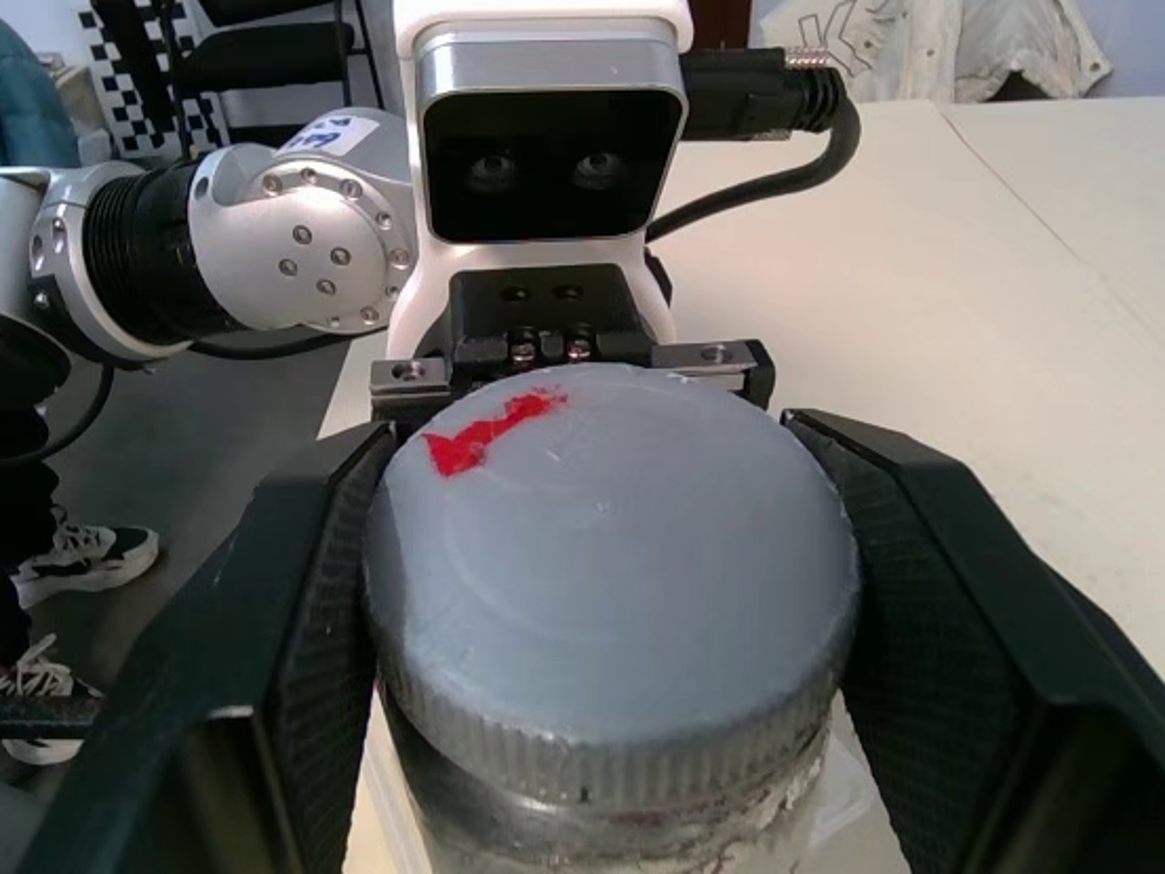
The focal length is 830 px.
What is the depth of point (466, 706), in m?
0.066
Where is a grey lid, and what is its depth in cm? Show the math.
Position in the image: (614, 590)
Endpoints: (367, 585), (858, 585)
Apparent size = 858 − 367 = 491 px
Actual size ≈ 4.5 cm
Depth = focal length × actual size ÷ apparent size = 830 × 4.5 ÷ 491 = 7.6 cm
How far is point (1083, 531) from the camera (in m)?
0.297
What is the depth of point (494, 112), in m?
0.130
